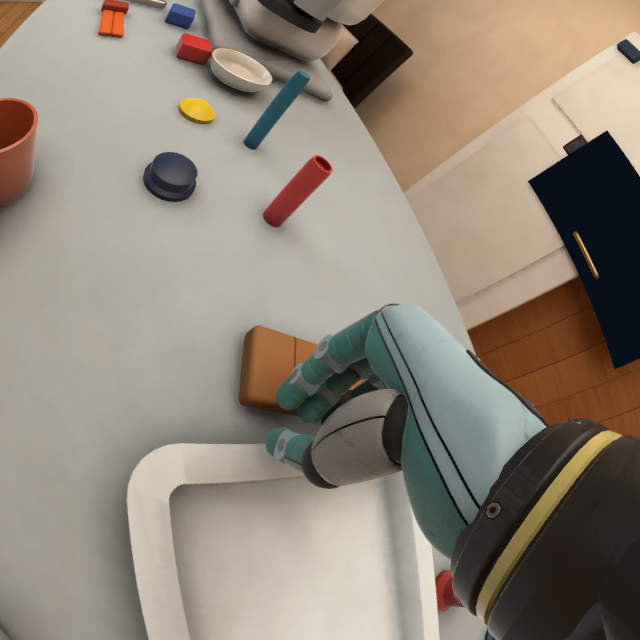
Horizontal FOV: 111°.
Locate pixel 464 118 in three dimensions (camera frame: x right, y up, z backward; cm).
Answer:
(82.7, 115.3, -152.9)

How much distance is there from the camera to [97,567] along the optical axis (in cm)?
12.2

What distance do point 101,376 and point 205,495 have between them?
0.10m

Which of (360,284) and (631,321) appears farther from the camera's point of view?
(631,321)

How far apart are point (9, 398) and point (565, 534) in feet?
0.79

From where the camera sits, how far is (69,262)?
0.18 m

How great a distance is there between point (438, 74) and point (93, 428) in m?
2.32

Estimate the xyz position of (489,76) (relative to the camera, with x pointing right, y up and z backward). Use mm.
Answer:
(968, 1391, -1358)

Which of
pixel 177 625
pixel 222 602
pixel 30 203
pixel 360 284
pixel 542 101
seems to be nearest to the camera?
pixel 177 625

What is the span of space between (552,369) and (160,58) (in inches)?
70.15

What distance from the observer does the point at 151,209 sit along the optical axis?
0.24 metres

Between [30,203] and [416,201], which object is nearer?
[30,203]

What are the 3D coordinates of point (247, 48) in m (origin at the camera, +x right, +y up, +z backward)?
(-0.125, 0.469, -0.429)

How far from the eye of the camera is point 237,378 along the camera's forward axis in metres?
0.24

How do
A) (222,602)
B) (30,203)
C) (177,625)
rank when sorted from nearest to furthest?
(177,625) → (222,602) → (30,203)

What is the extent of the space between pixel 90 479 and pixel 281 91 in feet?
1.26

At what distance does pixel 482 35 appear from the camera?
1311 millimetres

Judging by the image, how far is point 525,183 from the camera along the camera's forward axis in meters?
1.24

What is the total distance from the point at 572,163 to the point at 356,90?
131.9 centimetres

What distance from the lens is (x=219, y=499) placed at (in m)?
0.19

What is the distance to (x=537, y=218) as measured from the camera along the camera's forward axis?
48.09 inches

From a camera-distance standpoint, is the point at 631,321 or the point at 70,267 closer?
the point at 70,267

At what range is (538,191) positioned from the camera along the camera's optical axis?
1.19 m
